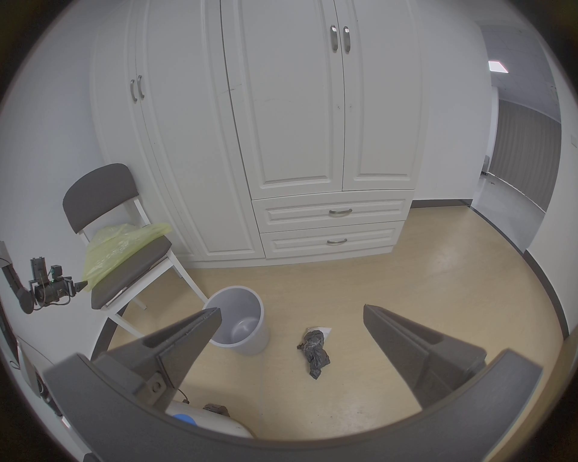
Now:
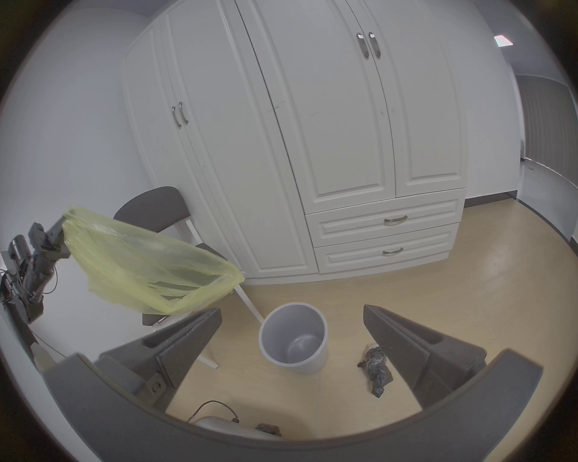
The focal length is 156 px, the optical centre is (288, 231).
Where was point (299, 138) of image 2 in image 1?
[251, 123]
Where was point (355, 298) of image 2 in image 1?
[299, 284]
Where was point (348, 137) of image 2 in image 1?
[299, 127]
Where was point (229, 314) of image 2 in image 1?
[178, 297]
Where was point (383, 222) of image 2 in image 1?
[328, 213]
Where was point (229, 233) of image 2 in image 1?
[177, 214]
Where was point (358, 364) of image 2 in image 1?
[298, 347]
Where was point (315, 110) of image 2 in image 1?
[270, 96]
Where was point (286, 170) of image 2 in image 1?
[235, 154]
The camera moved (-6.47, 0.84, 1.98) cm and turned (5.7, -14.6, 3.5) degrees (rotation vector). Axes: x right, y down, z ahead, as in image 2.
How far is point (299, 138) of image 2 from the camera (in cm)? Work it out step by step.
Match in image 1: (251, 123)
Lens distortion: too large to triangulate
Depth by eye ~ 51.7 cm
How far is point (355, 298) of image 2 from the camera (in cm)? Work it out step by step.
Match in image 1: (299, 284)
Lens distortion: too large to triangulate
Depth by eye ~ 72.4 cm
